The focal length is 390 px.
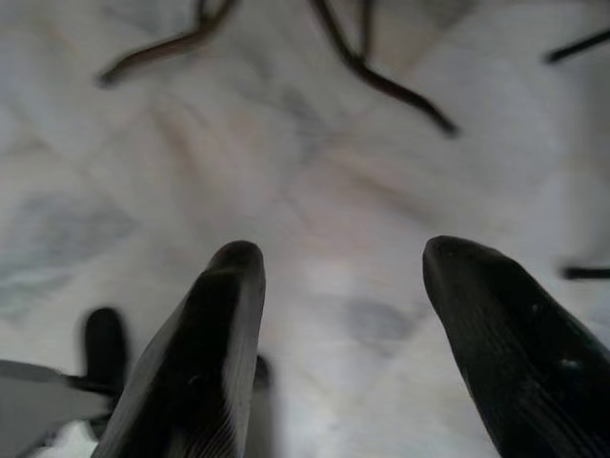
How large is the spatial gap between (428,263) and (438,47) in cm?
82.4

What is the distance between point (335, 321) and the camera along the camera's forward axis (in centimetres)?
63.5

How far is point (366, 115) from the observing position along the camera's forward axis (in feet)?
2.445

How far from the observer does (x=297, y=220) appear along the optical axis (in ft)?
2.173

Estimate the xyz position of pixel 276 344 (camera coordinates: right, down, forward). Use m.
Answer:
(-0.046, 0.193, 0.612)

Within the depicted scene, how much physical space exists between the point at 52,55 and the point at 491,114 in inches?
35.24

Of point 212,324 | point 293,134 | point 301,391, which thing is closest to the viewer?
point 212,324

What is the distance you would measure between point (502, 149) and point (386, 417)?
1.854 feet

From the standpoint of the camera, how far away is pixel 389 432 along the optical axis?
1.986 feet

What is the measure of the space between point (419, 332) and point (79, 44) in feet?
2.799

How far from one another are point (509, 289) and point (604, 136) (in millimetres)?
971

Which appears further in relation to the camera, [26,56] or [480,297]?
[26,56]

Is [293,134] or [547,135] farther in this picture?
[547,135]

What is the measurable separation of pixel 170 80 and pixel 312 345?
0.550m

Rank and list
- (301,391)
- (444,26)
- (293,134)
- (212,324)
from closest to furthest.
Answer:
(212,324) → (301,391) → (293,134) → (444,26)

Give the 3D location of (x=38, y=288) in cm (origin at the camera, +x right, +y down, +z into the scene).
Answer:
(-41.8, 10.2, 59.7)

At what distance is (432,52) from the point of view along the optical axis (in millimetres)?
788

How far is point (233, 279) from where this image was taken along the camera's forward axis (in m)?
0.073

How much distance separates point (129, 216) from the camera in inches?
24.97

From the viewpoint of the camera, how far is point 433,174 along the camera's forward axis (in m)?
0.757

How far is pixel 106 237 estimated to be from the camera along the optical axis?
623 millimetres

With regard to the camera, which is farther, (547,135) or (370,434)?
(547,135)

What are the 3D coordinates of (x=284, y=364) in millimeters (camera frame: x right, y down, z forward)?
(-34, 223, 606)
